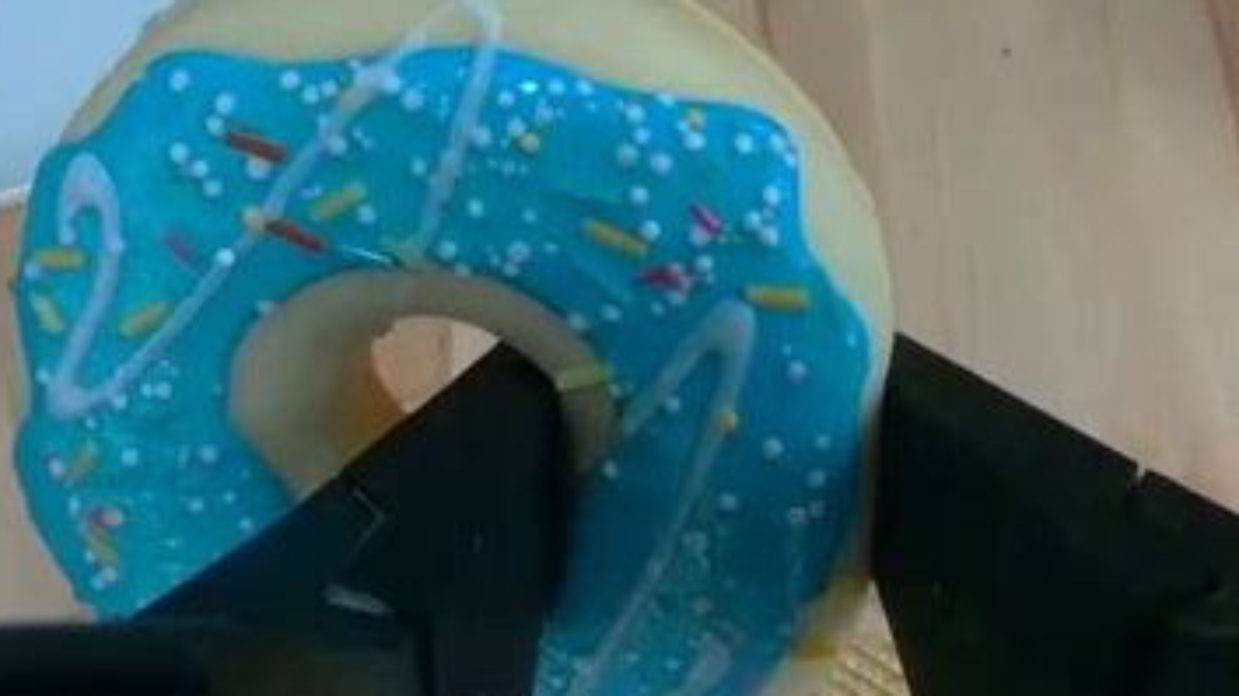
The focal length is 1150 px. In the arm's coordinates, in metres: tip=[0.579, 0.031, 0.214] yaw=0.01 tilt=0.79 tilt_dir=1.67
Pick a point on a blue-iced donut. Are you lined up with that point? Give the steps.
Blue-iced donut: pixel (432, 127)
Spot straight below the gripper: (729, 391)
Gap right in the image ≈ -0.022 m
Gap up in the image ≈ 0.010 m
Image right, in the arm's axes = (cos(yaw), sin(yaw)) = (cos(0.01), sin(0.01)) = (1.000, 0.010)
Image up, in the arm's axes = (-sin(yaw), cos(yaw)) = (-0.010, 1.000)
Move = gap right × image right + gap up × image up = -0.022 × (1.000, 0.010) + 0.010 × (-0.010, 1.000) = (-0.022, 0.010) m
New position = tip + move = (0.579, 0.031) + (-0.022, 0.010) = (0.557, 0.041) m
Length of the move = √((-0.022)² + 0.010²) = 0.024 m
Lined up (within 0.02 m)? 0.024 ≥ 0.02, so no
